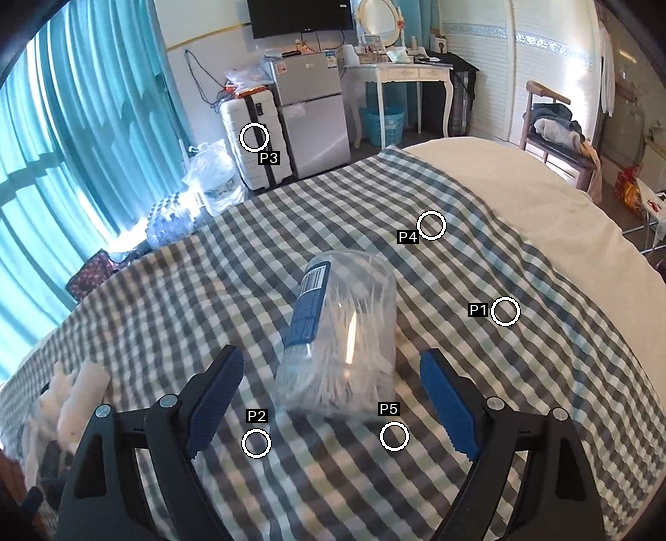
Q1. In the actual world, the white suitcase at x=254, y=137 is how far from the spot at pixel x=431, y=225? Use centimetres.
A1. roughly 129.7 centimeters

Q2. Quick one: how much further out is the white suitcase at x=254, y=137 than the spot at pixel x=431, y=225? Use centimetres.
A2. Close to 95.9 centimeters.

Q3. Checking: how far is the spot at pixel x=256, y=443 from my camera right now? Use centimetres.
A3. I'd estimate 13.2 centimeters.

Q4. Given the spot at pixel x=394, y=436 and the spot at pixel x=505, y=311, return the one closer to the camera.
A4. The spot at pixel x=394, y=436 is the nearer one.

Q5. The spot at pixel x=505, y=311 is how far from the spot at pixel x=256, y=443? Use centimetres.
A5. approx 20.2 centimeters

